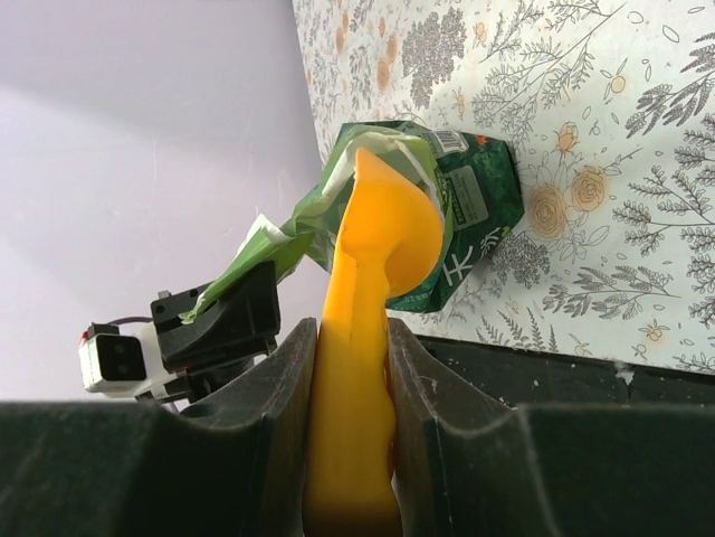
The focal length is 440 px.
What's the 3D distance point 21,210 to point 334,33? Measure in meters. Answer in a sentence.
My estimate is 0.653 m.

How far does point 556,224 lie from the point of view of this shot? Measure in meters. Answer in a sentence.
I'd estimate 0.318 m.

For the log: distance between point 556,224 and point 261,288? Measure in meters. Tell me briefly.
0.229 m or so.

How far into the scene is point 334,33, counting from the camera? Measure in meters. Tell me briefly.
Maybe 0.703 m.

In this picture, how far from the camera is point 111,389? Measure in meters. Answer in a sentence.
The camera is 0.349 m from point 111,389.

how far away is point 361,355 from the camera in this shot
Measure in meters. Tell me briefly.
About 0.127 m.

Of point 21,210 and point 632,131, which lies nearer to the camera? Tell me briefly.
Point 632,131, I think.

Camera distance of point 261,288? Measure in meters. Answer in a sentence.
That's 0.352 m.

